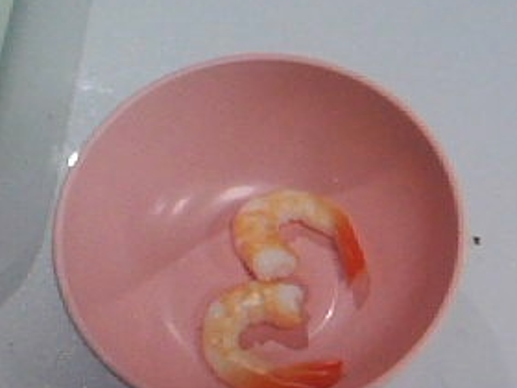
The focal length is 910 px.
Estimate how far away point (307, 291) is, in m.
0.335
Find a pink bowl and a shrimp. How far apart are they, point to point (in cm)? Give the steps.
Pink bowl: at (224, 132), depth ~ 34.0 cm
Shrimp: at (274, 303), depth ~ 32.9 cm
Difference across the image ~ 6.6 cm
Depth difference = 34.0 - 32.9 = 1.1 cm
Total distance = sqrt(difference across the image**2 + depth difference**2) = sqrt(6.6**2 + 1.1**2) = 6.7 cm
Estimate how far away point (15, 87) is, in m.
0.400
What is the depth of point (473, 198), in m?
0.365
